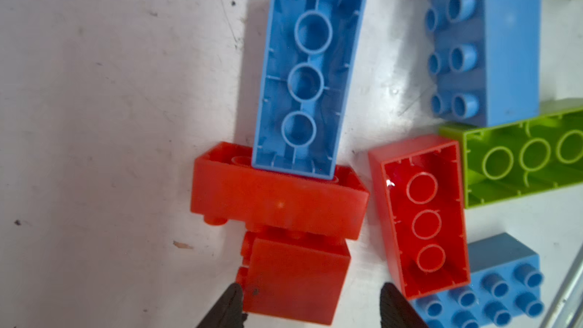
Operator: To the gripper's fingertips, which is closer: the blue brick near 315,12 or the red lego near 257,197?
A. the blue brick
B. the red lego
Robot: B
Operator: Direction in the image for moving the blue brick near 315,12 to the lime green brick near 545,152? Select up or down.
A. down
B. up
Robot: A
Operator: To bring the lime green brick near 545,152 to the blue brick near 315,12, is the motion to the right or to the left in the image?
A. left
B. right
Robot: A
